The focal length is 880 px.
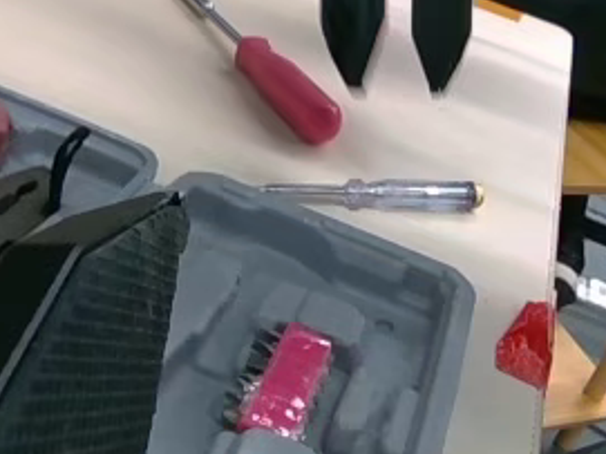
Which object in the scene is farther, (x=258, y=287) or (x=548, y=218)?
(x=548, y=218)

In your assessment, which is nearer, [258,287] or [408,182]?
[258,287]

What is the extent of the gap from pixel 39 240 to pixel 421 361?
9.17 inches

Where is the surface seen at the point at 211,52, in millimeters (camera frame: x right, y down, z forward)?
(-47, -93, 467)

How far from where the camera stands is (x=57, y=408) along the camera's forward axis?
0.072 meters

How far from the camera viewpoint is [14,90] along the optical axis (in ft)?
1.270

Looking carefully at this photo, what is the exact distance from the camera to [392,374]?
0.292 meters

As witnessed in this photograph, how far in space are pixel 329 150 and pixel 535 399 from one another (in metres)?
0.158

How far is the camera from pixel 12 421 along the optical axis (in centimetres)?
6.6

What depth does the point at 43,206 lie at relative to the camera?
1.006 feet

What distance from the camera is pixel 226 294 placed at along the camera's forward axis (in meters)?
0.299

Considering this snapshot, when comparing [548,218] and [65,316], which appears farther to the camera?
[548,218]

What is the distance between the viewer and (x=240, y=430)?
0.825 ft

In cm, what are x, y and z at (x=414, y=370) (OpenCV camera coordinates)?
(3.8, 4.7, 29.7)

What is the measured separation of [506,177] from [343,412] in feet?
0.703

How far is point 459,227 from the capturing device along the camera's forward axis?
0.398 m

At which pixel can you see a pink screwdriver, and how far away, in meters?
[264,81], 0.441 meters

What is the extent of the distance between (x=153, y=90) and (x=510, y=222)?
0.180m
